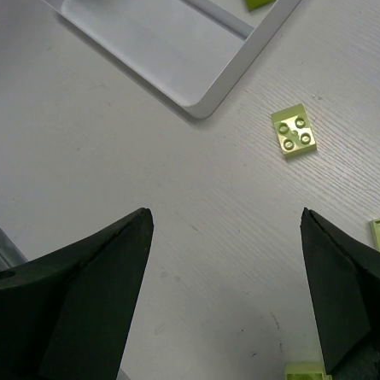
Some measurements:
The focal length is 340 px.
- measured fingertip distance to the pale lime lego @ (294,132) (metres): 0.176
